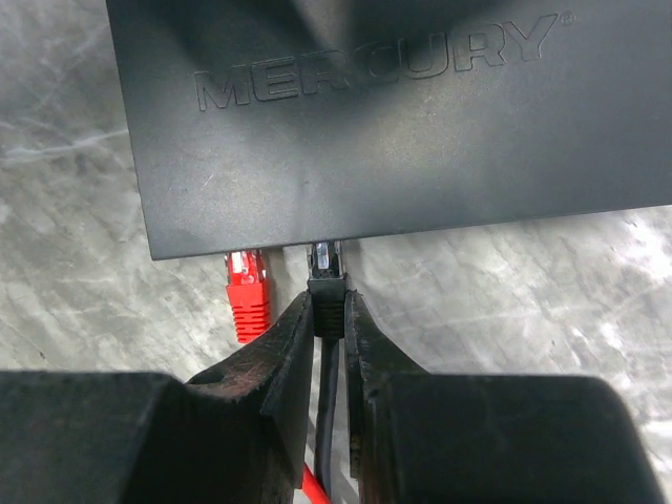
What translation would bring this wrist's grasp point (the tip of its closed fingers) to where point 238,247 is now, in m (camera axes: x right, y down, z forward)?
(-0.028, -0.019, -0.019)

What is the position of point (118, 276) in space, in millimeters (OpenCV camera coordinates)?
(-91, 11, 165)

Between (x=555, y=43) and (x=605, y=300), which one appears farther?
(x=605, y=300)

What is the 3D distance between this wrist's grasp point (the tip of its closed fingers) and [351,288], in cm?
1.0

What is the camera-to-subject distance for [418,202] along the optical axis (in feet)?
0.40

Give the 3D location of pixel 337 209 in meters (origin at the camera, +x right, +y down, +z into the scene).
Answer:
(-0.002, -0.012, 0.125)

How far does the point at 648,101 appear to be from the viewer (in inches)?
4.45

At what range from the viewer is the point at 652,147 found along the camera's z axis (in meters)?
0.11

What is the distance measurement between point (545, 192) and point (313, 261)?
2.97 inches

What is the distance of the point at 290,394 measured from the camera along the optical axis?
82 millimetres

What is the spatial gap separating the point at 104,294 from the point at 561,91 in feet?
0.58

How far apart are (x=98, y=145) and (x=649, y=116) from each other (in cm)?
18.5

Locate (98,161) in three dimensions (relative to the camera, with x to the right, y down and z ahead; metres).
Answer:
(-0.095, -0.034, 0.159)

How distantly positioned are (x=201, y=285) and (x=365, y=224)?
7.5 cm

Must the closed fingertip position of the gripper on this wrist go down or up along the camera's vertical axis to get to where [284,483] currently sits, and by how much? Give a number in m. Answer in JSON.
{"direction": "down", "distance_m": 0.029}

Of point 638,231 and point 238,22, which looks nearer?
point 238,22

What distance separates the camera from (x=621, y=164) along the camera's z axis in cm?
11.5

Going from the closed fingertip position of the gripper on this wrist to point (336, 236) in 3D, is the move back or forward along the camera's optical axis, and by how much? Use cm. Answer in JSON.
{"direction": "back", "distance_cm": 2.2}

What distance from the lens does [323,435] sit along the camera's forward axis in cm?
14.7

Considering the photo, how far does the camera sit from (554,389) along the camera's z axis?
0.03m

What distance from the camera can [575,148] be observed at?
11.6 centimetres

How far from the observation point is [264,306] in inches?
5.78

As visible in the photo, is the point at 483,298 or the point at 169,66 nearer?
the point at 169,66

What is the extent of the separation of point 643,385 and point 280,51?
0.17 metres

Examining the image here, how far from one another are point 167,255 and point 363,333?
0.235 ft
